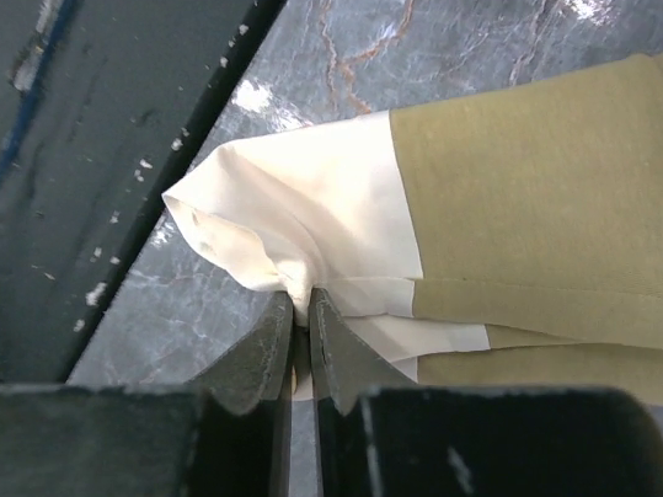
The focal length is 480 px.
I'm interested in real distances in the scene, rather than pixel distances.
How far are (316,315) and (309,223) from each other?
32 millimetres

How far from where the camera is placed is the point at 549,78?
0.130 metres

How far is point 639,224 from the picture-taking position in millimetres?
124

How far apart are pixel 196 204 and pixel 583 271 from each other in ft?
0.351

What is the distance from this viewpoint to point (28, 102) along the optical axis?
17.1 cm

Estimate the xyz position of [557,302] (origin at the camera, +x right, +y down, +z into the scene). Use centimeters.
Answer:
(6.1, 1.4, 13.2)

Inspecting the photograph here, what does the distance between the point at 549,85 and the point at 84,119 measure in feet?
0.499

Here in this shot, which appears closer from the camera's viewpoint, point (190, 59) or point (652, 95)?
point (652, 95)

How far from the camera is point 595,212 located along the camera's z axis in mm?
126

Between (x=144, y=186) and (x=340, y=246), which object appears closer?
(x=340, y=246)

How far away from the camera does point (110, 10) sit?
155 mm

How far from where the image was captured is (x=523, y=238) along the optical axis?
0.431 ft

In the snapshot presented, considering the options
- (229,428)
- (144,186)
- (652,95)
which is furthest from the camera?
(144,186)

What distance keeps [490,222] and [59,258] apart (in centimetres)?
16.2

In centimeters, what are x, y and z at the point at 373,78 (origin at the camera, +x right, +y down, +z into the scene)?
(1.2, -5.0, 14.1)

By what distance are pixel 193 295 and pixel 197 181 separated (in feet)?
0.177

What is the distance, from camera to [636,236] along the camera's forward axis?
124mm

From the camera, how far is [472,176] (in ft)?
0.432

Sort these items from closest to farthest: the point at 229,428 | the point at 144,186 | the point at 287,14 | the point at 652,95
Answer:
the point at 229,428 < the point at 652,95 < the point at 287,14 < the point at 144,186

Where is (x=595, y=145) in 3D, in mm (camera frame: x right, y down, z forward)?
(66, -26, 123)

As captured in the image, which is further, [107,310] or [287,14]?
[107,310]

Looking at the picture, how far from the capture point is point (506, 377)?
141 millimetres

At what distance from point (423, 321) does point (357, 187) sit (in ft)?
0.146
